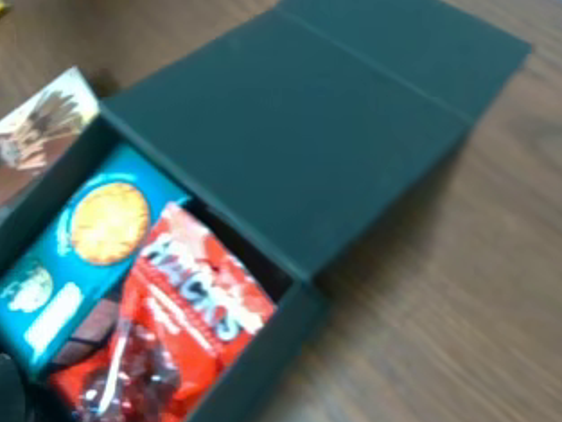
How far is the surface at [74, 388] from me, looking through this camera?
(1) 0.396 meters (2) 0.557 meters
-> (1) 0.396 meters
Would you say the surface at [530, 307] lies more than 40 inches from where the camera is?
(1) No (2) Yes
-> (1) No
